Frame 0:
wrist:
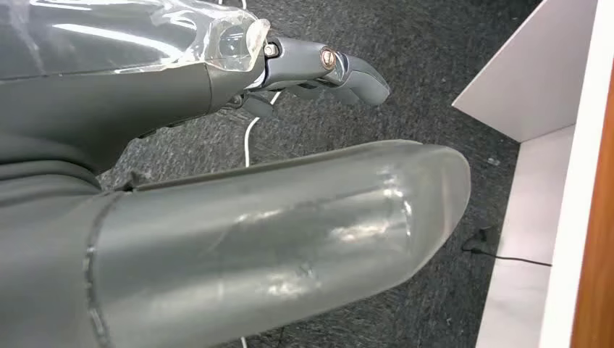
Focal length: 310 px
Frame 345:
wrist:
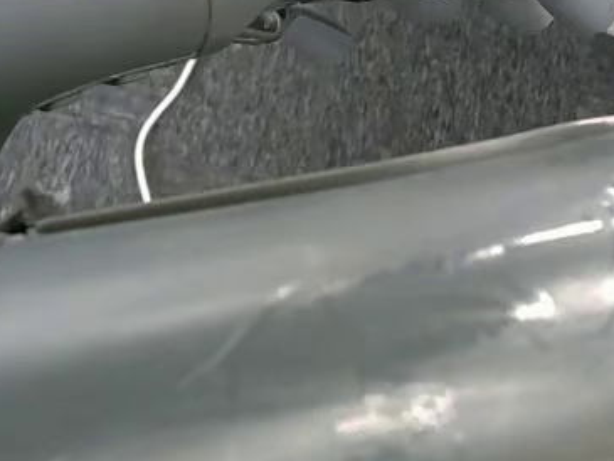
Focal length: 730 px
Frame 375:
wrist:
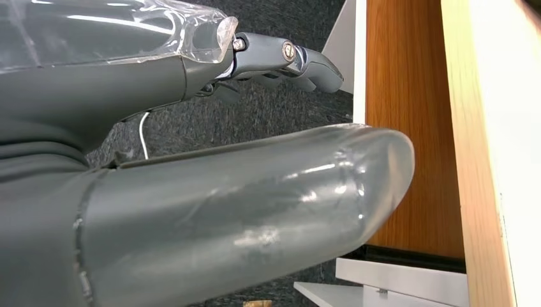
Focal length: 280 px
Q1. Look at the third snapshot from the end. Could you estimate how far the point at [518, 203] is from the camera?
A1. 938 mm.

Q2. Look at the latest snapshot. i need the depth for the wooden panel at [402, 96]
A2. 279 mm.

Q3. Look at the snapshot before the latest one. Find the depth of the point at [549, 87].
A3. 1004 mm.

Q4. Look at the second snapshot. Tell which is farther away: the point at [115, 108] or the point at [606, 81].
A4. The point at [606, 81].

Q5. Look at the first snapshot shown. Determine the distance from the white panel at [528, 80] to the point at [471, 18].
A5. 426 mm.

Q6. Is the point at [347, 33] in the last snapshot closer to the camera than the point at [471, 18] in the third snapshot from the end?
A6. Yes.

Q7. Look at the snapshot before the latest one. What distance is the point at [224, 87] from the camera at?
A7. 909 mm.

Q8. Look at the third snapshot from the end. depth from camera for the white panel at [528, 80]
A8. 810 mm.

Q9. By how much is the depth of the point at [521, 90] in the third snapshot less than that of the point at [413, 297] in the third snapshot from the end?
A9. 715 mm.

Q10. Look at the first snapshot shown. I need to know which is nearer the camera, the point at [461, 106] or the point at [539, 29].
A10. The point at [539, 29].

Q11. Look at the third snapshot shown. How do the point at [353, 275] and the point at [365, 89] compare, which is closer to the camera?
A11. The point at [353, 275].

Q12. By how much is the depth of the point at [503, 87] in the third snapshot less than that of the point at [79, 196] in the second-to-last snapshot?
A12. 728 mm.

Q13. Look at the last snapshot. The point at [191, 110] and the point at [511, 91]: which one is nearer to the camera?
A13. The point at [511, 91].

